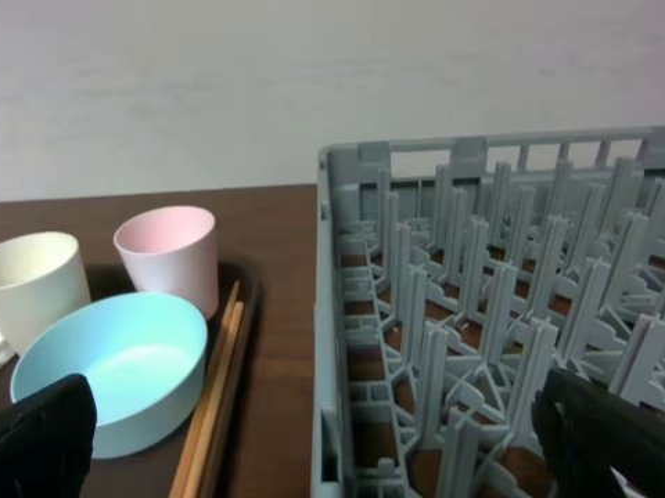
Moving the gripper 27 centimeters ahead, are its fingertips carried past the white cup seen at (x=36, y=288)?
yes
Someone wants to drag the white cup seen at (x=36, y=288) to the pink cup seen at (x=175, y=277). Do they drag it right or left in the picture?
right
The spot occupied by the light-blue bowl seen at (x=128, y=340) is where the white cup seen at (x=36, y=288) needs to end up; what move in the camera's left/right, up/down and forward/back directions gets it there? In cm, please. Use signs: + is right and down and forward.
[+4.8, +4.2, +3.5]
